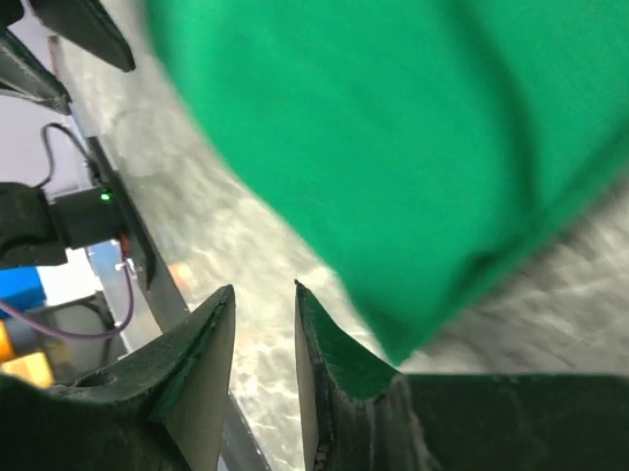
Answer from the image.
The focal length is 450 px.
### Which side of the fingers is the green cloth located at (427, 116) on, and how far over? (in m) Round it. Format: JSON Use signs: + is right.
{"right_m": 0.04}

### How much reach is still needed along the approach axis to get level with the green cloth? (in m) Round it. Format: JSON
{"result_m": 0.02}

